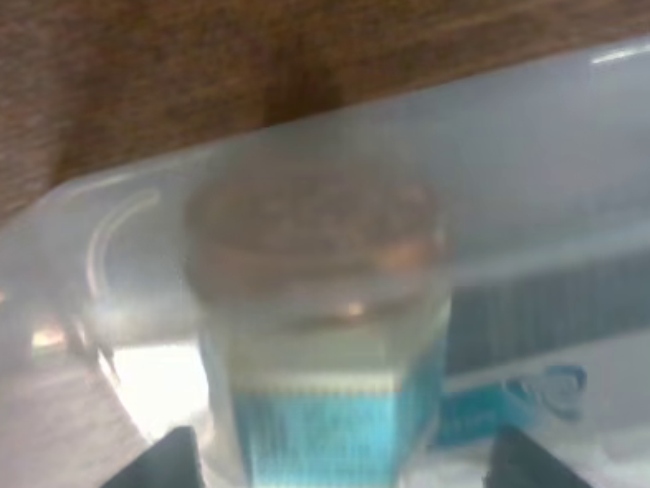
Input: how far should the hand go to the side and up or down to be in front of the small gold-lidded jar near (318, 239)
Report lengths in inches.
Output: left: 0.2 inches, then up: 1.1 inches
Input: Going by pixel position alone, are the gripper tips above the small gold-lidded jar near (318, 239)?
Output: no
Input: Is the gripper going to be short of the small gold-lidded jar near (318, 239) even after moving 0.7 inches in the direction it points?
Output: yes
